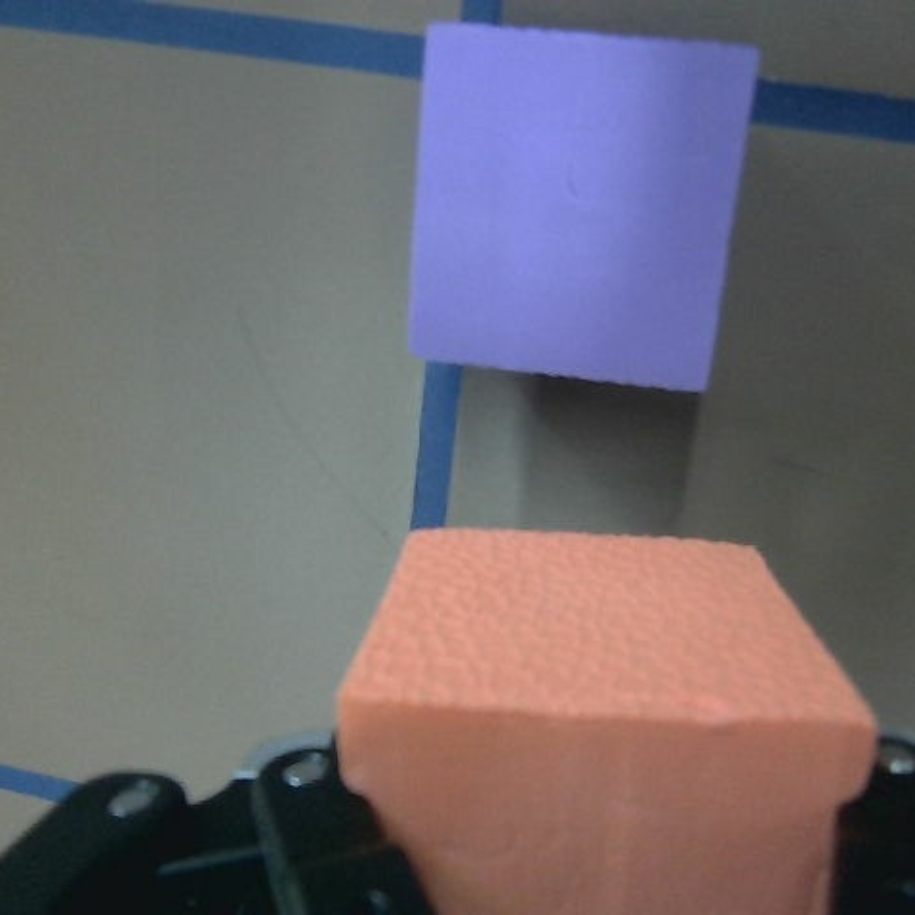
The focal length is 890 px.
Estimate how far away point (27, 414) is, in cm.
26.7
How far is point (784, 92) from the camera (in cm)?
21.3
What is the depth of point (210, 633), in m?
0.279
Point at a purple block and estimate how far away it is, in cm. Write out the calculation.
Location: (576, 201)
Edges: (415, 192), (734, 221)
Size in pixels = sqrt((734 - 415)^2 + (221 - 192)^2) = 320 px
Physical size: about 5.9 cm
Distance from the camera = focal length * physical size / size in pixels = 890 * 5.9 / 320 = 16.4 cm
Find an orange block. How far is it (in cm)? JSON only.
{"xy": [605, 725], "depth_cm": 9.9}
